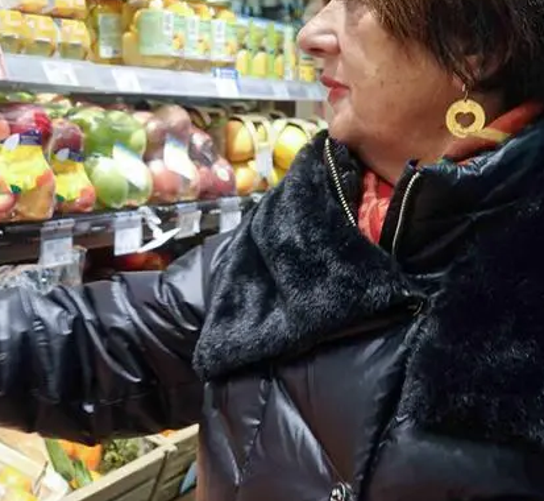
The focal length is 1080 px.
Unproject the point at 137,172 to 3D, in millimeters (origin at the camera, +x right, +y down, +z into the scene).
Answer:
(-295, -172, 2358)

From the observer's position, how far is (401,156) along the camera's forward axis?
1177 mm

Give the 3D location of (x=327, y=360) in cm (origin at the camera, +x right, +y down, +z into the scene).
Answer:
(6, 11, 111)

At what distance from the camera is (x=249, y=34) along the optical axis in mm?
3101

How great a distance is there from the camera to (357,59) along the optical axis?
1.13 meters

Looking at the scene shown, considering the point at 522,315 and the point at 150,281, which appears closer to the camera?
the point at 522,315

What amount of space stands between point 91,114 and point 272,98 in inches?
31.3

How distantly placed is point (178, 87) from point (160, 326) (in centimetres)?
130

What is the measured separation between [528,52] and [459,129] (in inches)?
4.0

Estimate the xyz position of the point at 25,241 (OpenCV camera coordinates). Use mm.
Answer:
(-459, -16, 1998)

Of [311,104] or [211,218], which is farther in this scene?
[311,104]

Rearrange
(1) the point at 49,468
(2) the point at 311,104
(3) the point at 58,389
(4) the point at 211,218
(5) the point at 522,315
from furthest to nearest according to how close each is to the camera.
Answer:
(2) the point at 311,104 > (4) the point at 211,218 > (1) the point at 49,468 > (3) the point at 58,389 > (5) the point at 522,315

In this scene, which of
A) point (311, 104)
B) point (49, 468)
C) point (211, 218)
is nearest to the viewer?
point (49, 468)

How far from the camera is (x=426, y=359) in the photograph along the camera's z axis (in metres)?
1.03

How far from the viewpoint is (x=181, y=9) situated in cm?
269

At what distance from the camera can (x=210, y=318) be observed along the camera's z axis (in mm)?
1215

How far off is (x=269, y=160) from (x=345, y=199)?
187 cm

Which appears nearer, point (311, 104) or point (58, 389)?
point (58, 389)

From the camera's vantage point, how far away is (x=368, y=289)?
1080 millimetres

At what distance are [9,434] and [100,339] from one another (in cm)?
67

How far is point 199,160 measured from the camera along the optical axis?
2698mm

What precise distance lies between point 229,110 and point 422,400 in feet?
6.99

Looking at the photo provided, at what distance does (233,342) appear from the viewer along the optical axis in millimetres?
1158
